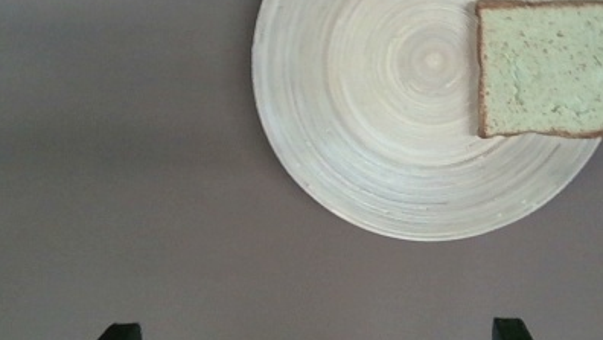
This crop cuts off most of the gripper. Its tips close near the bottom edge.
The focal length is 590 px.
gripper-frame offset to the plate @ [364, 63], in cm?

Right 2 centimetres; up 7 centimetres; forward 34 centimetres

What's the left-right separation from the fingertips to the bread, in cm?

Right 18 centimetres

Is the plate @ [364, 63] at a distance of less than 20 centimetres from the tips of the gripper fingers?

No

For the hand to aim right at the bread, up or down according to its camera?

Up

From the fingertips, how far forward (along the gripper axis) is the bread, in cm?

31 centimetres

